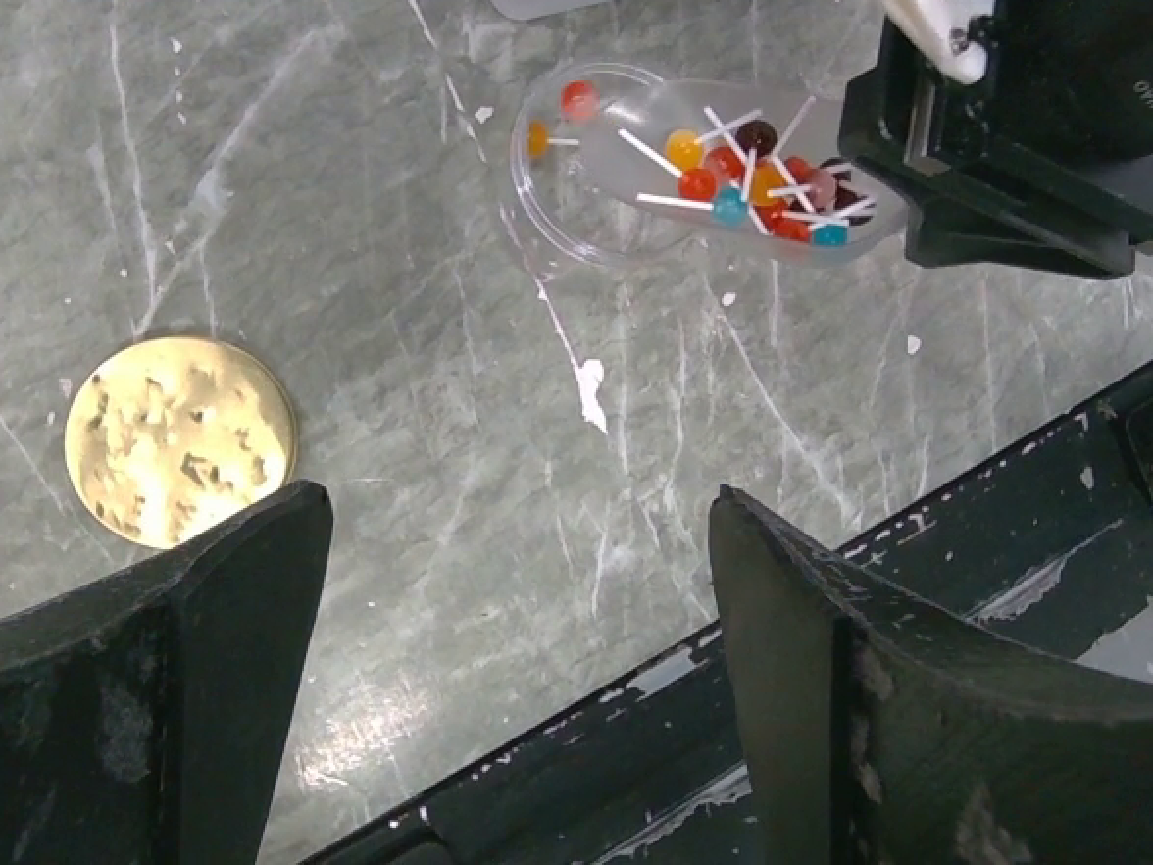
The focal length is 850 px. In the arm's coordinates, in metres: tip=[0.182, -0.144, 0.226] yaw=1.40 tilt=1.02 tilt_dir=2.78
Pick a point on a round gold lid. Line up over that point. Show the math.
Round gold lid: pixel (181, 412)
Spot straight below the gripper: (382, 490)
Error right in the image ≈ -0.080 m
Error up in the image ≈ 0.029 m
Image right, in the arm's axes = (cos(yaw), sin(yaw)) = (cos(1.40), sin(1.40)) = (0.170, 0.985)
Image up, in the arm's axes = (-sin(yaw), cos(yaw)) = (-0.985, 0.170)
Move = error right * image right + error up * image up = -0.080 * (0.170, 0.985) + 0.029 * (-0.985, 0.170) = (-0.042, -0.074) m
New position = tip + move = (0.182, -0.144) + (-0.042, -0.074) = (0.140, -0.218) m
Length of the move = sqrt((-0.042)^2 + (-0.074)^2) = 0.085 m
Lined up to begin with (within 0.02 m)? 0.085 >= 0.02, so no
